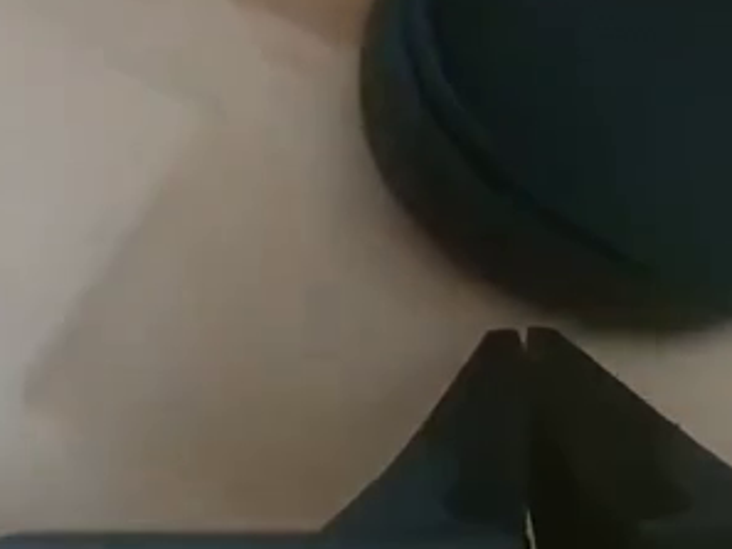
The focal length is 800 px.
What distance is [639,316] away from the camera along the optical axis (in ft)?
0.416

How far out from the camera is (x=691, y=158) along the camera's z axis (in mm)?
126

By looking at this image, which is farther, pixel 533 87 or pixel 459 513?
pixel 533 87

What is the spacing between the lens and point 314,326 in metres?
0.123

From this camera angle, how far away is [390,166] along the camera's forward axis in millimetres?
127

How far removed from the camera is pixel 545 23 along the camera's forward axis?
126mm

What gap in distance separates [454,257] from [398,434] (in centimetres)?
2.9

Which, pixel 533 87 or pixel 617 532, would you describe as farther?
pixel 533 87

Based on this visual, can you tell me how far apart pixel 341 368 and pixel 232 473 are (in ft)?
0.069

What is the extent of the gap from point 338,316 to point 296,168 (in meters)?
0.024

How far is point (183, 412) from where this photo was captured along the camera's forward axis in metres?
0.117

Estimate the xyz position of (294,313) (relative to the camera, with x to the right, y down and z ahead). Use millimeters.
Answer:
(-10, 6, 122)

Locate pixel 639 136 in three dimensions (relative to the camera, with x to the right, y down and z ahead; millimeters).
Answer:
(45, -22, 125)

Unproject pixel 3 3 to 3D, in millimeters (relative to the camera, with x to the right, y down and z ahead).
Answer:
(-55, -42, 125)

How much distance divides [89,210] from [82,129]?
0.50 inches

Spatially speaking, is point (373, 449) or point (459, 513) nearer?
point (459, 513)

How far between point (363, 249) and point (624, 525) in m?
0.071

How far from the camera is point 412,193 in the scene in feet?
0.413

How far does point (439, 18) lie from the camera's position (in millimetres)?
122

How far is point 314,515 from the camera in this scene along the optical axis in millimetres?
116

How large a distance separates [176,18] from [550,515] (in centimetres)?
9.4
